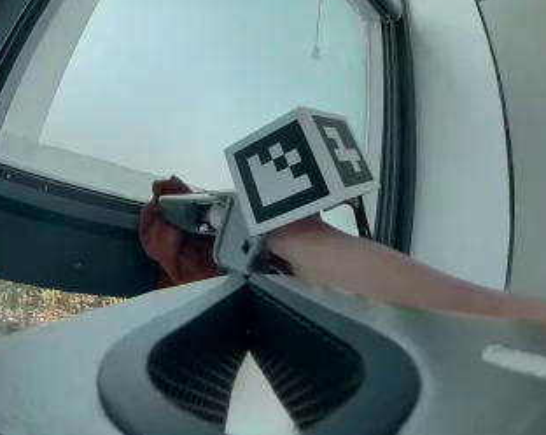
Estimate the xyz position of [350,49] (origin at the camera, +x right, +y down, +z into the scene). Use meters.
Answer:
(0.242, -0.474, 0.661)

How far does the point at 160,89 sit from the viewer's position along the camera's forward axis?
1.054 ft

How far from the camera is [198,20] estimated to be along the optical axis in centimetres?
34.0

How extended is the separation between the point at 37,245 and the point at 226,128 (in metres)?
0.310

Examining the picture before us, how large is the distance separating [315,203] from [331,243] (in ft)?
0.149

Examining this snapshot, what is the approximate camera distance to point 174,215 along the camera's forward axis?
234mm

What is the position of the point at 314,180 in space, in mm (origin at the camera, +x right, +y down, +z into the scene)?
(25, -21, 157)

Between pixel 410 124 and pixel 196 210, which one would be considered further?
pixel 410 124

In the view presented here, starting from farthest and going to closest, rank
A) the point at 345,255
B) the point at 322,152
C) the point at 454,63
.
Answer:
the point at 454,63
the point at 345,255
the point at 322,152

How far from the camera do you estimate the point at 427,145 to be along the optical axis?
68.5 centimetres

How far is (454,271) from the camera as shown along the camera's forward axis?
620mm

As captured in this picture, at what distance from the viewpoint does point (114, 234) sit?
250mm

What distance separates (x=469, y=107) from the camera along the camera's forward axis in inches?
23.84

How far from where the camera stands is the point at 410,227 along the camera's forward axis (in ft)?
2.259

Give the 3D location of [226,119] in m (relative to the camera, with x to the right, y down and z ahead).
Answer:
(-0.074, -0.158, 0.404)

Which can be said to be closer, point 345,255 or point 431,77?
point 345,255

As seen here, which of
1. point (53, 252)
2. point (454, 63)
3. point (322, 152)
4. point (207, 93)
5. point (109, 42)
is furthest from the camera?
point (454, 63)

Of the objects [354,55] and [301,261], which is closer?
[301,261]

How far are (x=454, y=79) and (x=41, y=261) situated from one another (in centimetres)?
96.2

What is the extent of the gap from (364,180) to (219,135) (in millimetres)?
285

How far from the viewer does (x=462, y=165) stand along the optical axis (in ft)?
2.041

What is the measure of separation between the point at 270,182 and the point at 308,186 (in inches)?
0.98

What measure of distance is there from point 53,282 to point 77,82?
23.7 cm
